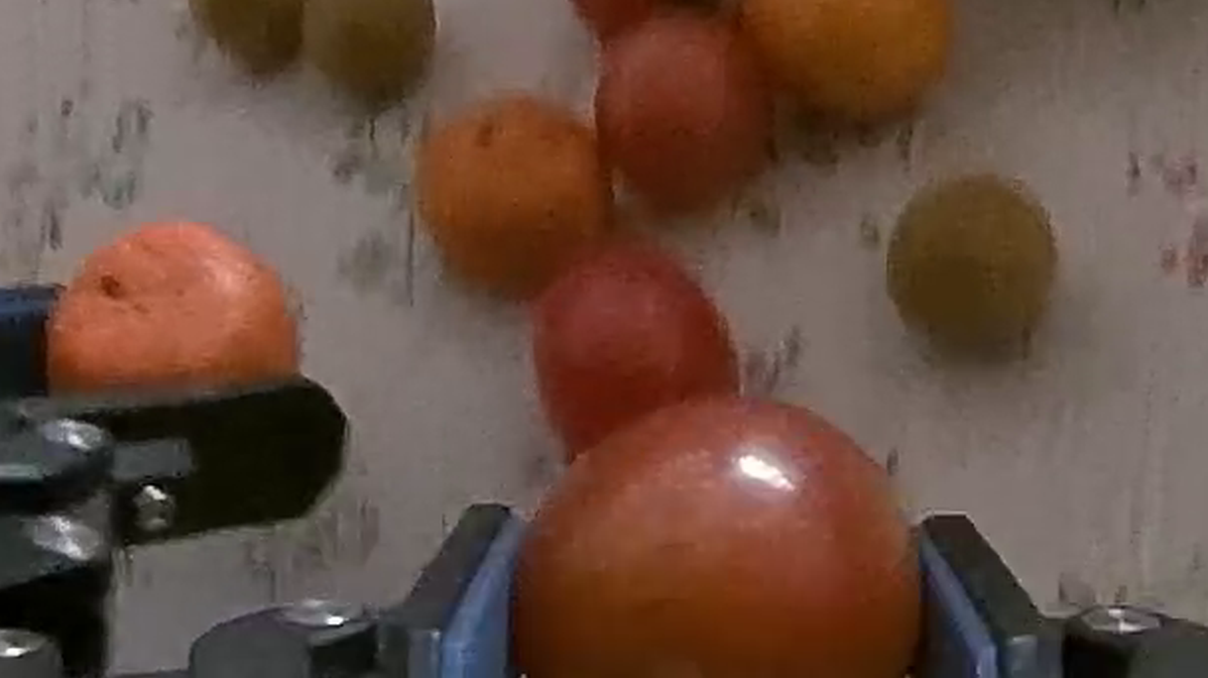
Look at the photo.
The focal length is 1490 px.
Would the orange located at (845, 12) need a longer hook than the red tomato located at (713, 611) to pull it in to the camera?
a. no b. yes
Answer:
b
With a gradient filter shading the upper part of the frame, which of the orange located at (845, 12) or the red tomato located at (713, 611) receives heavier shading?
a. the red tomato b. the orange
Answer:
b
